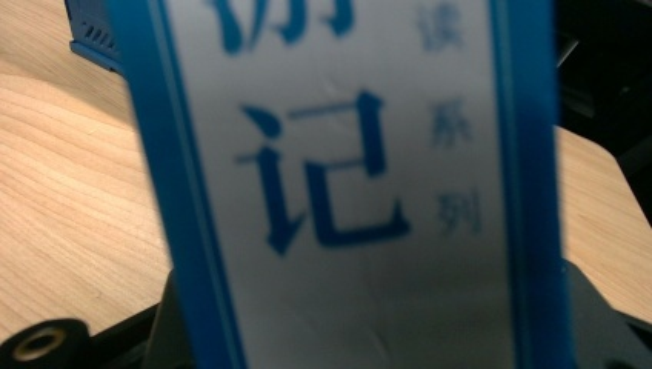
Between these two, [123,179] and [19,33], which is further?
[19,33]

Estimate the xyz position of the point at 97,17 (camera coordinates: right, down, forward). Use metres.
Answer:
(-0.160, -0.117, 0.234)

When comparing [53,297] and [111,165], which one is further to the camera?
[111,165]

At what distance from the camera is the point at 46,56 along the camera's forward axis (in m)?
0.240

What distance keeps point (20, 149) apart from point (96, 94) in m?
0.065

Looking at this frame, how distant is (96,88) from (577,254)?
375 millimetres

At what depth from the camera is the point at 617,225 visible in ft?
0.993

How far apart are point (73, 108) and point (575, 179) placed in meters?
0.442

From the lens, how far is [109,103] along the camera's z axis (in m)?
0.224

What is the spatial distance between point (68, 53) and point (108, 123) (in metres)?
0.091

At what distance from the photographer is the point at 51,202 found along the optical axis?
16.3 cm

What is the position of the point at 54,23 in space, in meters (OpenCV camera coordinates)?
(-0.221, -0.131, 0.271)

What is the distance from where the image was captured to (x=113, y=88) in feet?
0.774

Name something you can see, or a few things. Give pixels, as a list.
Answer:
- book (354, 185)

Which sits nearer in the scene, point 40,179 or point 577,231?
point 40,179

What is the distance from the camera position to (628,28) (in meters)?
1.067

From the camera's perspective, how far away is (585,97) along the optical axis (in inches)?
52.69

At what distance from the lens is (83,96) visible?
0.727 ft
